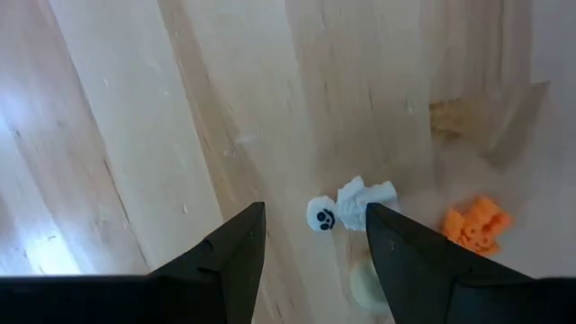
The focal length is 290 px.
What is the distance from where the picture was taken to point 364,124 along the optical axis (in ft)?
0.363

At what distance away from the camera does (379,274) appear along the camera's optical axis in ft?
0.309

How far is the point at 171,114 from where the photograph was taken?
119 millimetres

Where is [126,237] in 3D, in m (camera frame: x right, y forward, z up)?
(-0.079, 0.140, -0.035)

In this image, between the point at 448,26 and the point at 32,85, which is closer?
the point at 448,26

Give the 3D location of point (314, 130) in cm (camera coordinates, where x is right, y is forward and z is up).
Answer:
(0.9, 11.4, 1.3)

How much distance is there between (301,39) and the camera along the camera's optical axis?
0.105 m

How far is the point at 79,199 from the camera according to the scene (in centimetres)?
13.7

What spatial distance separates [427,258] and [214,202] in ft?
0.294

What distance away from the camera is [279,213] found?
0.414 feet

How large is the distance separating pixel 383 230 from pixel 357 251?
42 millimetres

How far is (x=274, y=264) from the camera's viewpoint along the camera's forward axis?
134mm

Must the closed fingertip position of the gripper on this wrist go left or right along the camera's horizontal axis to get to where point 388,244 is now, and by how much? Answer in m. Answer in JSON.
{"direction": "right", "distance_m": 0.019}

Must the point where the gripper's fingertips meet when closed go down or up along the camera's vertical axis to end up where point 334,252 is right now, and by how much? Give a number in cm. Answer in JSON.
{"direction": "down", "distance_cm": 2.0}

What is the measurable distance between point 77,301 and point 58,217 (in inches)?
5.43

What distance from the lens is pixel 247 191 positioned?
125 millimetres

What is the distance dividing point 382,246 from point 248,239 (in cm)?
4.2

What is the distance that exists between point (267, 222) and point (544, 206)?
11.0 cm

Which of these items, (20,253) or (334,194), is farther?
(20,253)

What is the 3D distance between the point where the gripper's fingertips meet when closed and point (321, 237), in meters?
0.022

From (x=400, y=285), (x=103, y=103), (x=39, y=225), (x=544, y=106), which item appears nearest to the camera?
(x=400, y=285)

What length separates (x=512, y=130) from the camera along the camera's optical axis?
0.344 ft

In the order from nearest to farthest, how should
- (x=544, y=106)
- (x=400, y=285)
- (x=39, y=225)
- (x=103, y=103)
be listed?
(x=400, y=285), (x=544, y=106), (x=103, y=103), (x=39, y=225)

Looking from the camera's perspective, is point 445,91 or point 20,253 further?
point 20,253

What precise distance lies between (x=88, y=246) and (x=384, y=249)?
5.60 inches

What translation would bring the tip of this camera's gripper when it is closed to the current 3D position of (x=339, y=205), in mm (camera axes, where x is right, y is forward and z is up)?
(10, 9, 2)

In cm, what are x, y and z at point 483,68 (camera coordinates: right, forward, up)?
(6.7, 10.0, 3.3)
